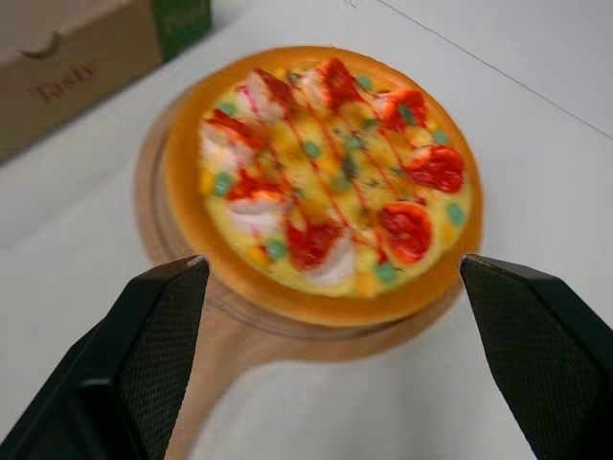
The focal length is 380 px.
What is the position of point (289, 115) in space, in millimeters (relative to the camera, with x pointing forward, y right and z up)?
(189, -9, 59)

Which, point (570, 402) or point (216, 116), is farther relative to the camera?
point (216, 116)

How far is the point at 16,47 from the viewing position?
17.4 cm

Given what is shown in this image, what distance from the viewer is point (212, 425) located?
0.168m

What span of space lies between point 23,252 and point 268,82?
0.495 ft

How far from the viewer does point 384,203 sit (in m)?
0.176

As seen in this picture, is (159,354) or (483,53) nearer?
(159,354)

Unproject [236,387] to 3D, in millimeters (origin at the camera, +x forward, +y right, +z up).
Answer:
(175, -33, -73)

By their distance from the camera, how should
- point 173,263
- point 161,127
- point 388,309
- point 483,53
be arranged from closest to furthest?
point 173,263 < point 388,309 < point 161,127 < point 483,53

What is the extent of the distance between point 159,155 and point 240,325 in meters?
0.109

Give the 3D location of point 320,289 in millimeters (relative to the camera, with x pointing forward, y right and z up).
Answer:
(157, 5, -24)

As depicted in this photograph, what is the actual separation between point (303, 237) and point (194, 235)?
0.045m

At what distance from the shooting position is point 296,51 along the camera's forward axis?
0.208 m

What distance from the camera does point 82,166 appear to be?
0.694 feet

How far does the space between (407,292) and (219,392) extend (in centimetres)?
9.7

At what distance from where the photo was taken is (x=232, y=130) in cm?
17.3

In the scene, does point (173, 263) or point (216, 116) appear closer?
point (173, 263)

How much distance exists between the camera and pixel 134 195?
0.205 m

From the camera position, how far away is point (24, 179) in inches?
8.01

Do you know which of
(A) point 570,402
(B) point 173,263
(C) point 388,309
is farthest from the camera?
(C) point 388,309

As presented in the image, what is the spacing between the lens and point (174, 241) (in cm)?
19.6

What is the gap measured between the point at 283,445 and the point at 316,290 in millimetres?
77

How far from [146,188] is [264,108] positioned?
0.262ft
